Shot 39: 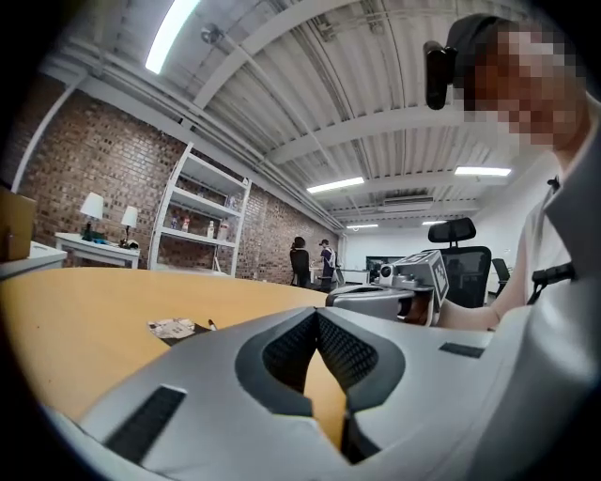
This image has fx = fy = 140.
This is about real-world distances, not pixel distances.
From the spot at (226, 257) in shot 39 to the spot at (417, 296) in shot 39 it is 8.3 feet.
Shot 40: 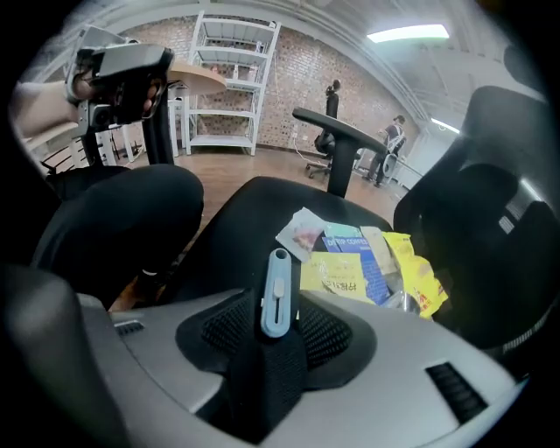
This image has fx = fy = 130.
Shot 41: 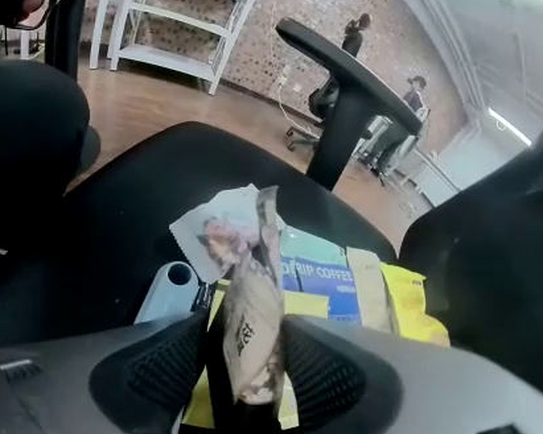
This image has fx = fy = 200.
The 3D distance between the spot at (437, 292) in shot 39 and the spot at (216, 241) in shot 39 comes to 6.0 feet.
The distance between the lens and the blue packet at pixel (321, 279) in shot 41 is 0.6 feet.
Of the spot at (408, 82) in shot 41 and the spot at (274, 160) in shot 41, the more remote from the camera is the spot at (408, 82) in shot 41.
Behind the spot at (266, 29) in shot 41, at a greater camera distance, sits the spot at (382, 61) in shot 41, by 1.8 feet.
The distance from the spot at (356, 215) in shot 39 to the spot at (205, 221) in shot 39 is 14.3 feet.
